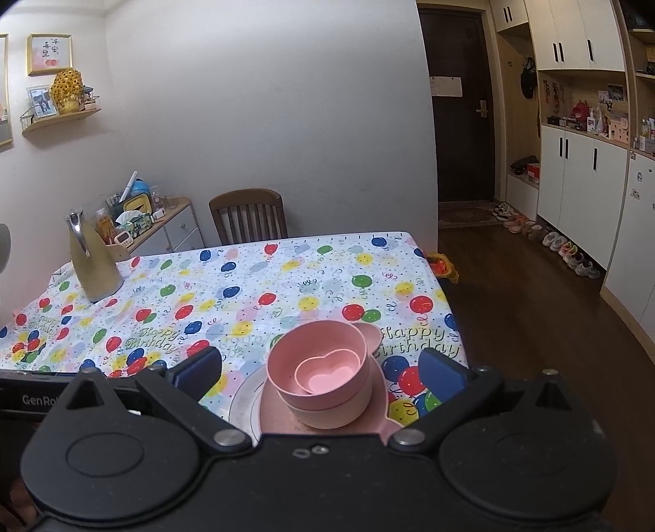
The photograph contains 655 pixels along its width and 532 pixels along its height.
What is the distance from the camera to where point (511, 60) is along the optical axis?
191.9 cm

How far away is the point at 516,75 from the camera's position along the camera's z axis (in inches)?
78.57

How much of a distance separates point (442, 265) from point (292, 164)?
2.975 ft

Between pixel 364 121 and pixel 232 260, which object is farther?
pixel 364 121

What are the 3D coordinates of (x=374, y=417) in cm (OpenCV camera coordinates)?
(6.0, 15.8, 31.9)

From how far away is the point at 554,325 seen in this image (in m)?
1.309

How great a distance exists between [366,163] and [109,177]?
51.82 inches

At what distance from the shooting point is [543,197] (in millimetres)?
1983

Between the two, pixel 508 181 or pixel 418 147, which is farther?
pixel 508 181

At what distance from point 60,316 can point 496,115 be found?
3.523 m

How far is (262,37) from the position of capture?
41.70 inches

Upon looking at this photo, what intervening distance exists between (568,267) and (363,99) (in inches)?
73.23

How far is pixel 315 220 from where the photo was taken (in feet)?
5.025

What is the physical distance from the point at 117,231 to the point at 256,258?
2.382ft

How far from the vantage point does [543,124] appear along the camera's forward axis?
1703mm

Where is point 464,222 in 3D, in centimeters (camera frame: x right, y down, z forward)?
(127.1, -49.8, 248.1)

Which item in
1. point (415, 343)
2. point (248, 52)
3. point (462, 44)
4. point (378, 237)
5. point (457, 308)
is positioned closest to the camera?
point (415, 343)

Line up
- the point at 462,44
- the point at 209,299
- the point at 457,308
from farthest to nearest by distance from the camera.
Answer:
the point at 462,44
the point at 457,308
the point at 209,299

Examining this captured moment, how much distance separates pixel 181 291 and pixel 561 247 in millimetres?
2486

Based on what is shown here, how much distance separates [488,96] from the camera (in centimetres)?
232.5

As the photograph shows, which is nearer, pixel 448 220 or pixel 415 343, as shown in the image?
pixel 415 343

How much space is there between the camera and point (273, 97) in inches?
48.04

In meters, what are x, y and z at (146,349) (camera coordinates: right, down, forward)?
(-0.356, 0.144, 0.536)
